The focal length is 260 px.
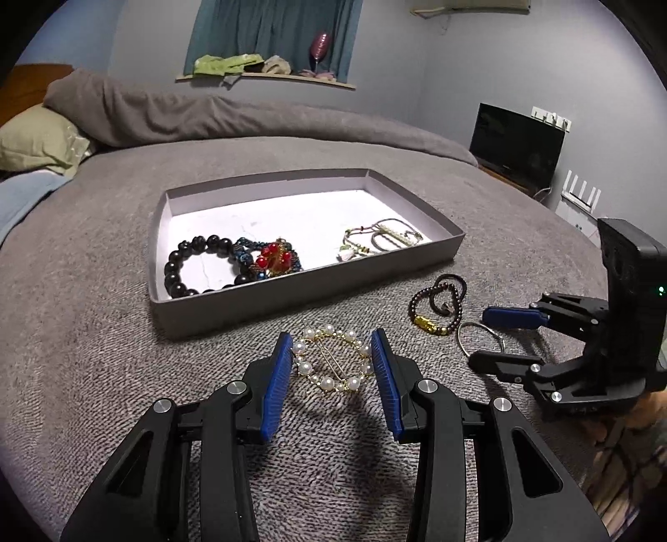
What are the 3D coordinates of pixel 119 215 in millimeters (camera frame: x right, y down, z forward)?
(-290, -81, 249)

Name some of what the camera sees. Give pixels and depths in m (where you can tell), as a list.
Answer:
- window shelf [267,76]
- pearl hair clip [329,363]: 0.126 m
- black bead bracelet [184,271]
- grey tray [292,298]: 0.174 m
- grey blanket [104,334]
- dark red bead bracelet [436,311]

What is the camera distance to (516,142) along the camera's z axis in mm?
1237

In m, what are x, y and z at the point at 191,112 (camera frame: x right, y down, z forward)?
(-0.466, -0.533, 0.618)

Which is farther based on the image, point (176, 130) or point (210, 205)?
point (176, 130)

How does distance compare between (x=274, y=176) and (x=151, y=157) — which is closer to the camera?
(x=274, y=176)

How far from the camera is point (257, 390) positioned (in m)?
0.078

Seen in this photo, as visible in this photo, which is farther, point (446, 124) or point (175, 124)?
point (446, 124)

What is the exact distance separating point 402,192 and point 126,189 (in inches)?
17.91

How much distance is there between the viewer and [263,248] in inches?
8.09

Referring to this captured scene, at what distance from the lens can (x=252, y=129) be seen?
70.0cm

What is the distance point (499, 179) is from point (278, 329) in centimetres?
177.2

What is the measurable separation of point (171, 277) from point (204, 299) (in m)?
0.062

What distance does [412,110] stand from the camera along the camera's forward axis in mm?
2212

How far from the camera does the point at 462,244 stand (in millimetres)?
307

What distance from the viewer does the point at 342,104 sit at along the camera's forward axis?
6.832 ft

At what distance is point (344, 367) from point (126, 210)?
0.354 meters

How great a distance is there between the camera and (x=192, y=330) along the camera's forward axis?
0.472ft
